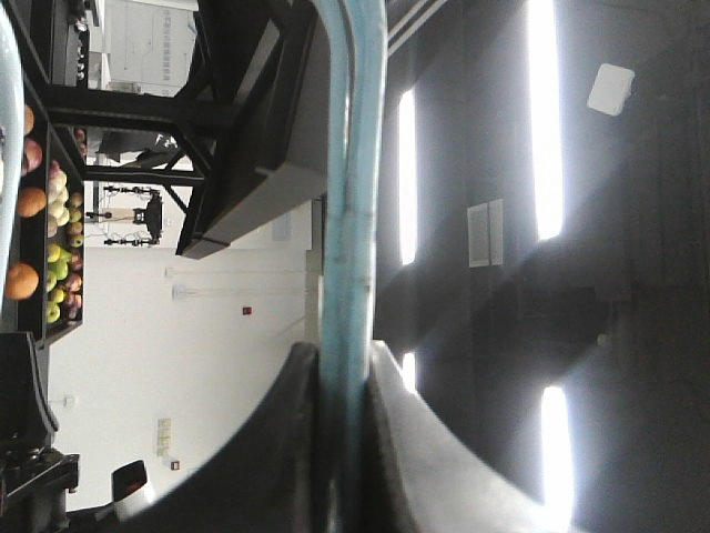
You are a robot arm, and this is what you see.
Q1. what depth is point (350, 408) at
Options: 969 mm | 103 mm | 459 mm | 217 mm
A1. 103 mm

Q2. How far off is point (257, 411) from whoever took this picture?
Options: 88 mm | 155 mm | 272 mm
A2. 88 mm

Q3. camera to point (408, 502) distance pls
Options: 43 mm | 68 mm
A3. 68 mm

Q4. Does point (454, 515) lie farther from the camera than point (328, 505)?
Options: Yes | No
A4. No

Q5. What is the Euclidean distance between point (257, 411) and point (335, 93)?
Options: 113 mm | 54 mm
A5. 54 mm

